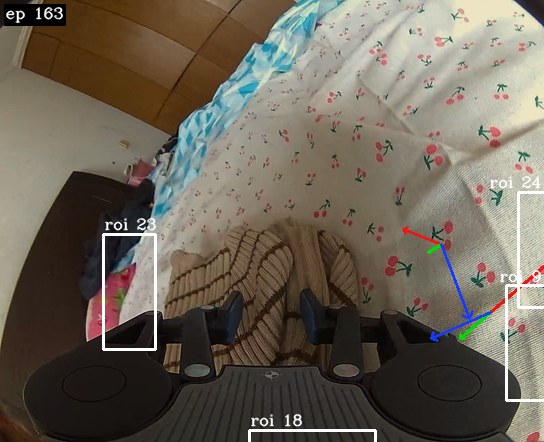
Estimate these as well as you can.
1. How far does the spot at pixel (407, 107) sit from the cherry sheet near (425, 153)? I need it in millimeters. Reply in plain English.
I'd say 68 mm.
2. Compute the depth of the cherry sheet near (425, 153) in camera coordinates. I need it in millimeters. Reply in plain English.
Roughly 114 mm.
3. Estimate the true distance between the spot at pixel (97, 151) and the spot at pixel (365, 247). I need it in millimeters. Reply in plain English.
Best guess: 2055 mm.
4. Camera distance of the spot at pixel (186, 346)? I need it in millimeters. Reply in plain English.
Its depth is about 67 mm.
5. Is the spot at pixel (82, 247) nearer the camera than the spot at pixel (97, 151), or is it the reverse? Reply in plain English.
The spot at pixel (82, 247) is closer to the camera.
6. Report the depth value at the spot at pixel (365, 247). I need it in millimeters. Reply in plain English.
Maybe 157 mm.
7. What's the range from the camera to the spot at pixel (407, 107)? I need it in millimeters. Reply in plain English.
Looks like 155 mm.
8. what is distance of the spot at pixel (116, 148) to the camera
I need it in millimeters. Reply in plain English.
It's roughly 1681 mm from the lens.
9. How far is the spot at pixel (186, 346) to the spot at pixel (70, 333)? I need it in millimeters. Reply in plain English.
About 1210 mm apart.
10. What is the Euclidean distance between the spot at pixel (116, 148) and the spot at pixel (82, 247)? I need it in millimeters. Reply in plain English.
My estimate is 1027 mm.
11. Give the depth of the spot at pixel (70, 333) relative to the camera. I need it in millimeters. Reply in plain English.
It's about 798 mm away.
